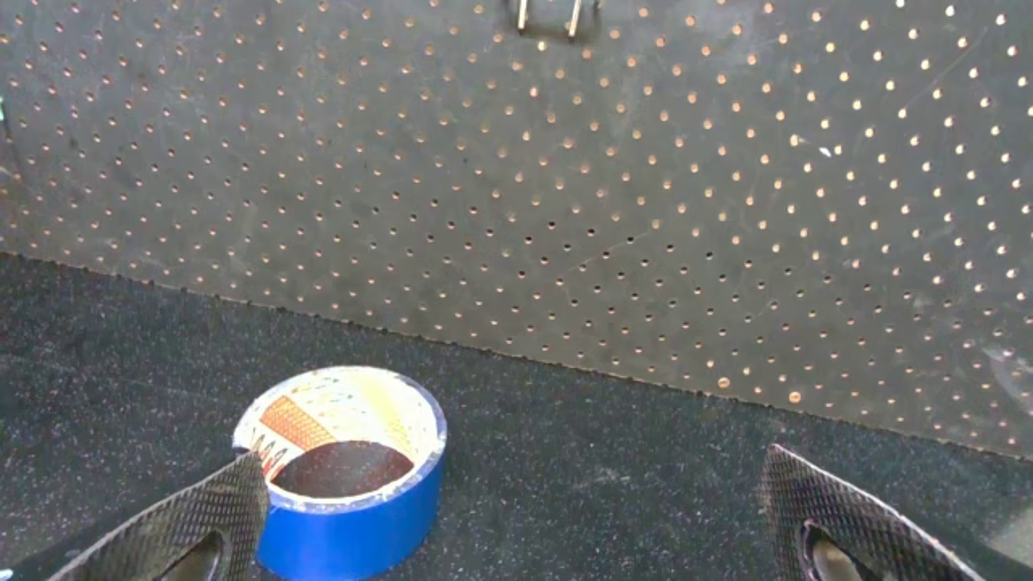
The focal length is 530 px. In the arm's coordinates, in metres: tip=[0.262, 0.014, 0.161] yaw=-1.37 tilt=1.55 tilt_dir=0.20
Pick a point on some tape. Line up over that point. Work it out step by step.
Tape: at (344, 460)
Spot straight below the gripper: below the picture
Gap right in the picture: about -0.070 m
Gap up in the picture: about 0.129 m
Picture right, in the arm's axes = (cos(yaw), sin(yaw)) = (cos(-1.37), sin(-1.37)) = (0.199, -0.980)
Picture up, in the arm's axes = (-sin(yaw), cos(yaw)) = (0.980, 0.199)
Move = gap right * picture right + gap up * picture up = -0.070 * (0.199, -0.980) + 0.129 * (0.980, 0.199) = (0.112, 0.094) m
Goal = tip + move = (0.262, 0.014) + (0.112, 0.094) = (0.374, 0.108) m
Distance to move = sqrt(0.112^2 + 0.094^2) = 0.146 m
Lined up already (within 0.02 m)? 0.146 >= 0.02, so no
